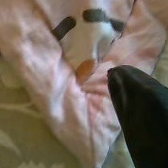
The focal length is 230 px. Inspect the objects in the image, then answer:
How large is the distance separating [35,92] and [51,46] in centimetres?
3.9

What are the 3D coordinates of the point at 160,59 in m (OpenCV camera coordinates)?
(0.071, -0.024, 0.222)

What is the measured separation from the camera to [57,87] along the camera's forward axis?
0.175 metres

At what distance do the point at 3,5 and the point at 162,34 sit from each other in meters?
0.147

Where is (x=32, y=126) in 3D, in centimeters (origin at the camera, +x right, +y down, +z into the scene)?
(-4.6, 3.7, 19.5)

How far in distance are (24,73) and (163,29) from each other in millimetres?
138

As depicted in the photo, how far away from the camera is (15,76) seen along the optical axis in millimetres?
191

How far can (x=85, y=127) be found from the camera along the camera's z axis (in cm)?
17.6

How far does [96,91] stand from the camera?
0.184 meters

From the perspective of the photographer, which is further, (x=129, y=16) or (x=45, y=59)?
(x=129, y=16)

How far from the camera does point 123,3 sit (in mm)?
199

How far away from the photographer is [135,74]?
91 mm

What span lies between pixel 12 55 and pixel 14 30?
20 millimetres

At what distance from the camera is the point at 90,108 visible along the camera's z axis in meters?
0.179

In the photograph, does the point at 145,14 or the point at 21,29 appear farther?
the point at 145,14

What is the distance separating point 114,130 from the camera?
18.3cm

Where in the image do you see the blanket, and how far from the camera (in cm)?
(55, 45), 17.4 cm

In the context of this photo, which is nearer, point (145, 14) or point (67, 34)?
point (67, 34)
